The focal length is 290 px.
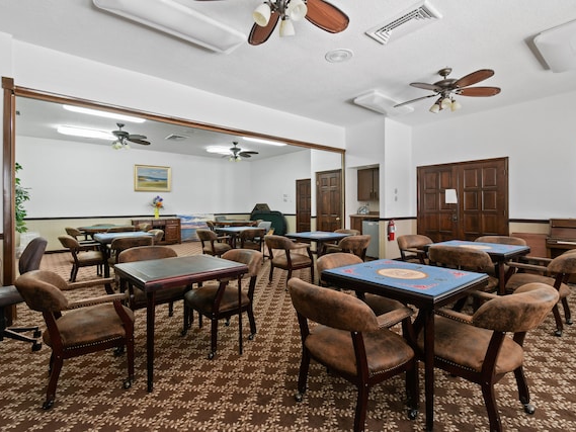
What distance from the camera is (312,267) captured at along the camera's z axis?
4.55 meters

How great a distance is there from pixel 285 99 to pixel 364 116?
1.89m

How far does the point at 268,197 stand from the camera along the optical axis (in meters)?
10.6

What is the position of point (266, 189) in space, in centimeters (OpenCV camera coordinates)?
(-80, -96, 1069)

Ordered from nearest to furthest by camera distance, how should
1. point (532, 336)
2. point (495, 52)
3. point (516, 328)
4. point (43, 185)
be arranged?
1. point (516, 328)
2. point (532, 336)
3. point (495, 52)
4. point (43, 185)

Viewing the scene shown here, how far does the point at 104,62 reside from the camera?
360cm

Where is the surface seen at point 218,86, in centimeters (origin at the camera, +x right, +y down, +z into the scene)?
(-107, -197, 440)

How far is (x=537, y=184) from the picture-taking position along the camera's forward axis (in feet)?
17.3

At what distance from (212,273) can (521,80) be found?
5.09 m

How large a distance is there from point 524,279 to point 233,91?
4528 millimetres

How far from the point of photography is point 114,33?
2998mm

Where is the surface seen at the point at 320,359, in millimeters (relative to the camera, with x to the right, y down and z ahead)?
(183, 832, 1698)

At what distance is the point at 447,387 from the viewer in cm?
206

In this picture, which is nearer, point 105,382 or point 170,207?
point 105,382

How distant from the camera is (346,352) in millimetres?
1639

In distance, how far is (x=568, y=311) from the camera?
3.11 m

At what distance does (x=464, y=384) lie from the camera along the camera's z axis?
2088mm

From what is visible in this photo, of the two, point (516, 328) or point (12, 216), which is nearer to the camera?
point (516, 328)

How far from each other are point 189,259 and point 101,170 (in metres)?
7.44

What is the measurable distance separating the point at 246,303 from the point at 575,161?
5749 millimetres

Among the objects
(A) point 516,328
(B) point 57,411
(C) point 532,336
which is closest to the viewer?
(A) point 516,328

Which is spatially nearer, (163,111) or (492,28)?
(492,28)

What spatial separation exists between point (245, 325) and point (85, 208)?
7444 mm
